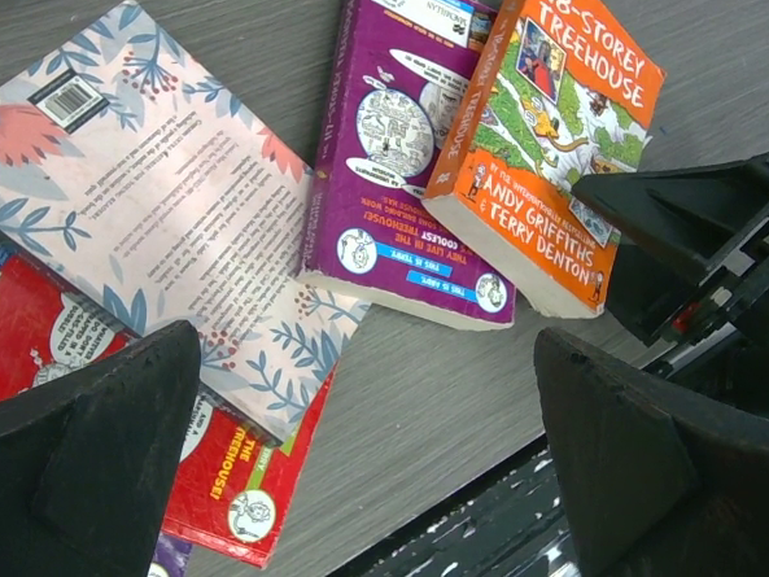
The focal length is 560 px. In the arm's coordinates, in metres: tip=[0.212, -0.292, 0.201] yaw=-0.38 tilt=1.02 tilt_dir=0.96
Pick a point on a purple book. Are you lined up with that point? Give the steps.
Purple book: at (384, 256)
Where the gripper would land if lowered vertically: (272, 332)
Offset right in the image ≈ 0.055 m
Offset up in the image ≈ 0.039 m
Image right, in the arm's axes = (cos(yaw), sin(yaw)) = (cos(-0.38), sin(-0.38)) = (0.929, -0.371)
Image up, in the arm's axes = (-sin(yaw), cos(yaw)) = (0.371, 0.929)
Move = offset right × image right + offset up × image up = 0.055 × (0.929, -0.371) + 0.039 × (0.371, 0.929) = (0.066, 0.016) m
Target = tip + move = (0.212, -0.292) + (0.066, 0.016) = (0.278, -0.276) m
Length of the move = √(0.066² + 0.016²) = 0.068 m
Lined up (within 0.02 m)? 0.068 ≥ 0.02, so no
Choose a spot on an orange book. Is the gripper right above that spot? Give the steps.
Orange book: at (555, 110)
Where the gripper would land if lowered vertically: (272, 332)
Offset right in the image ≈ 0.162 m
Offset up in the image ≈ 0.129 m
Image right, in the arm's axes = (cos(yaw), sin(yaw)) = (cos(-0.38), sin(-0.38)) = (0.929, -0.371)
Image up, in the arm's axes = (-sin(yaw), cos(yaw)) = (0.371, 0.929)
Move = offset right × image right + offset up × image up = 0.162 × (0.929, -0.371) + 0.129 × (0.371, 0.929) = (0.198, 0.060) m
Target = tip + move = (0.212, -0.292) + (0.198, 0.060) = (0.410, -0.232) m
Length of the move = √(0.198² + 0.060²) = 0.207 m
Lined up (within 0.02 m)? 0.207 ≥ 0.02, so no
